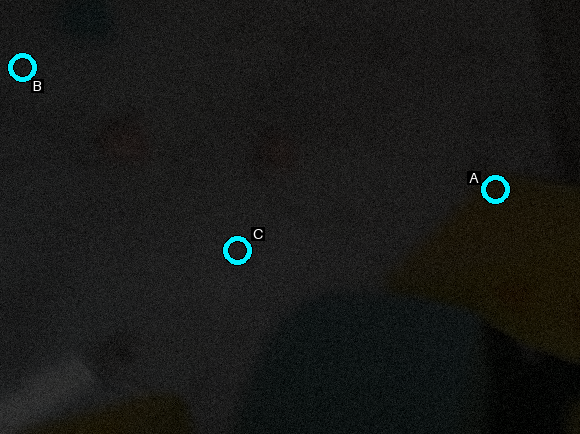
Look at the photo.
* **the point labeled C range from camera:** 398 mm
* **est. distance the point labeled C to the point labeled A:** 283 mm
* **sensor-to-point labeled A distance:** 123 mm
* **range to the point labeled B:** 311 mm
